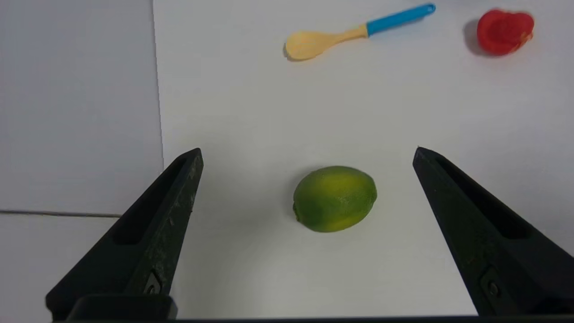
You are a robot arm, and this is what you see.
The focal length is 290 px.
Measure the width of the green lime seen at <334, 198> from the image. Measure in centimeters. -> ~8.5 cm
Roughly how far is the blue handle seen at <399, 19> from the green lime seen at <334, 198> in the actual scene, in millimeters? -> ~227 mm
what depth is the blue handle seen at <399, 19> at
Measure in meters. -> ~0.334 m
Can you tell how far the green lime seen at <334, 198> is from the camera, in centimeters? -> ~27.0 cm
